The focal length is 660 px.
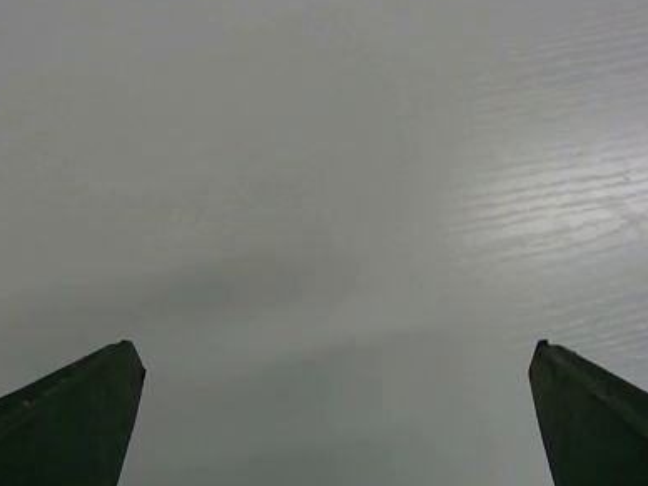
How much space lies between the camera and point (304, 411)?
268 millimetres

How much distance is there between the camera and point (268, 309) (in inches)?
10.65

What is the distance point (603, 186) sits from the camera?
0.255 metres

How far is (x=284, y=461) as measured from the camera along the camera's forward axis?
26.8 centimetres

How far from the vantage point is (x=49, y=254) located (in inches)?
11.12

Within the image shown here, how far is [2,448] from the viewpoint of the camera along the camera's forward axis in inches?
3.78

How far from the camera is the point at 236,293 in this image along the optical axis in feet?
0.893

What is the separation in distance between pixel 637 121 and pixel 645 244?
4.9 centimetres

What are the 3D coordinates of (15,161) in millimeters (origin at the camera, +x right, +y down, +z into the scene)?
(-130, -34, 285)

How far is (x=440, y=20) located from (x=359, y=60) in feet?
0.117

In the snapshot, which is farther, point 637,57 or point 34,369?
point 34,369

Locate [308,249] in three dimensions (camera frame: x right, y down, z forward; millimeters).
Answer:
(-6, 3, 269)

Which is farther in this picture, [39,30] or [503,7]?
[39,30]

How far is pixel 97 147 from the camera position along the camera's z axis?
281 millimetres

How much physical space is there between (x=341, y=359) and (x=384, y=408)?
0.027m

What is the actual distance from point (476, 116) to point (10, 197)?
0.649ft

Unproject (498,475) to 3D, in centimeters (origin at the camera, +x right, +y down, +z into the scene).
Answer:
(7.1, 9.4, 25.7)

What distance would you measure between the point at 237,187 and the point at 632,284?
0.537 ft

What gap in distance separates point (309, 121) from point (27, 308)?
14.3cm

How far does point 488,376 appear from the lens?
25.9cm

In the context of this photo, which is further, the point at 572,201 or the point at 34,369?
the point at 34,369
